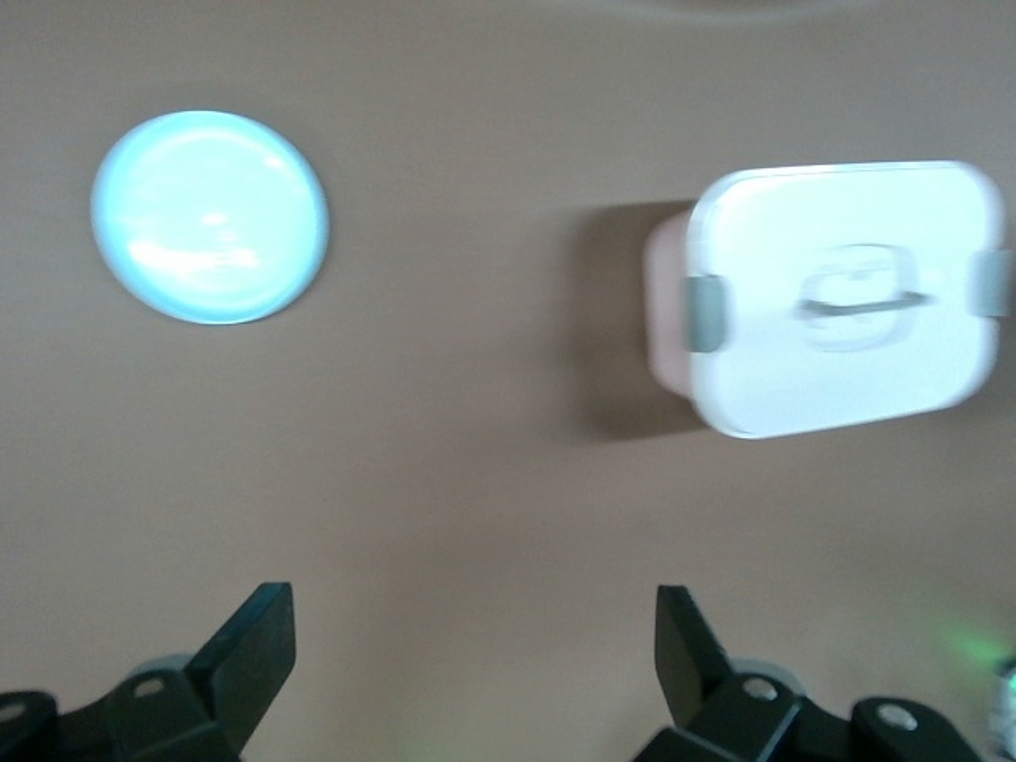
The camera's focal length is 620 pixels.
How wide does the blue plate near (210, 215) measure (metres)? Roughly 0.198 metres.
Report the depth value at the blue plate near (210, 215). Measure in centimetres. It's about 55.6 centimetres away.
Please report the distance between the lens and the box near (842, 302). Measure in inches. It's roughly 22.2 inches from the lens.
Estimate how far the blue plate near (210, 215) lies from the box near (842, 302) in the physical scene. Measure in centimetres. I'd say 58.5 centimetres.
